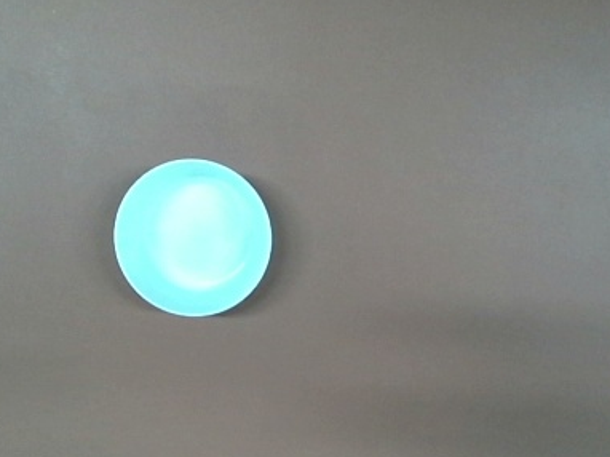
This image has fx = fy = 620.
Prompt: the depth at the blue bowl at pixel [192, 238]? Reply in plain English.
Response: The blue bowl at pixel [192, 238] sits 50.5 cm from the camera.

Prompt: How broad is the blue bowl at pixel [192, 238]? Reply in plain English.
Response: Side to side, the width of the blue bowl at pixel [192, 238] is about 12.2 cm.

